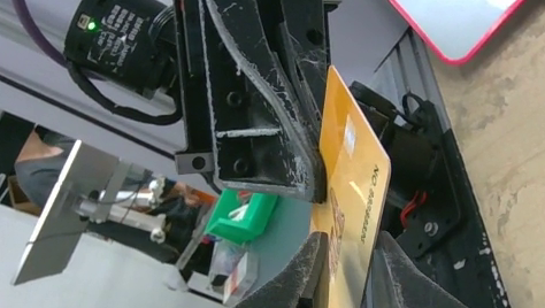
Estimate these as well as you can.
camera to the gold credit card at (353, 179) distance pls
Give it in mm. 139 mm.
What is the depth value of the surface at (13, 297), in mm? 2737 mm.
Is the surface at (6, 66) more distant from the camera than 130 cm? No.
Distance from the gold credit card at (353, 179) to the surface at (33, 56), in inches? 36.6 in.
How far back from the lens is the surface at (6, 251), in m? 2.797 m.
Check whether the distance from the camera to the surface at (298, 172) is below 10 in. Yes.
